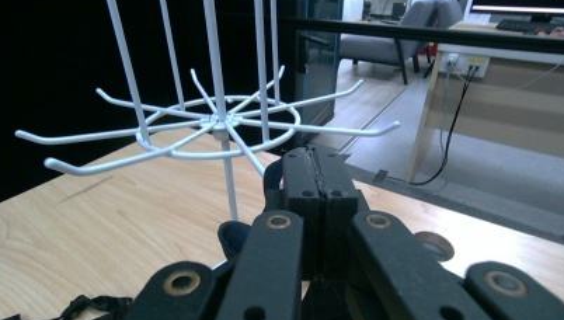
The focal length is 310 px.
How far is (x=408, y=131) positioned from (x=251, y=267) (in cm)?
220.2

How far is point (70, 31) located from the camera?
84.0cm

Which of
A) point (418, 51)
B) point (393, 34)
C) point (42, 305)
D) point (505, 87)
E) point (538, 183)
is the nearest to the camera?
point (42, 305)

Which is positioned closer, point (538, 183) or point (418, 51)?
point (538, 183)

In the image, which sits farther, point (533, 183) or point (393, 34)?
point (533, 183)

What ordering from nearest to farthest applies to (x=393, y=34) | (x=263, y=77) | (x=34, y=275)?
(x=263, y=77)
(x=34, y=275)
(x=393, y=34)

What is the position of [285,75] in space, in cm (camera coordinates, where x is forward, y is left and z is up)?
(146.1, -1.7, 40.8)

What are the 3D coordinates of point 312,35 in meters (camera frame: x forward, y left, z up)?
(1.479, -0.147, 0.606)

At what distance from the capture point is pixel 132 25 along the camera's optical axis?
3.329 feet

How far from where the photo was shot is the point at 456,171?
1.660 meters

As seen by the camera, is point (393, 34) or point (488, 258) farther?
point (393, 34)

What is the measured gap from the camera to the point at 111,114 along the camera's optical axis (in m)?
1.016

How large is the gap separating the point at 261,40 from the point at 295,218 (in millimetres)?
93

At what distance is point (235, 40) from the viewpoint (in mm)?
1302

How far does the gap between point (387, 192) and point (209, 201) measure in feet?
0.867

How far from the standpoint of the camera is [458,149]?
186.6 cm

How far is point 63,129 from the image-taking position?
2.945 ft

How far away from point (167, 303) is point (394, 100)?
275.5 centimetres

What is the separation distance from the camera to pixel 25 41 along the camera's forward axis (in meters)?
0.763

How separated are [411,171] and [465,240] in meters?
1.239

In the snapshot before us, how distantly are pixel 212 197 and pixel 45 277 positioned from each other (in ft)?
0.682

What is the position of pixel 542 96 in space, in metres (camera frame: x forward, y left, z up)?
(1.101, -0.958, 0.235)

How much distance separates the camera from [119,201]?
0.444 m
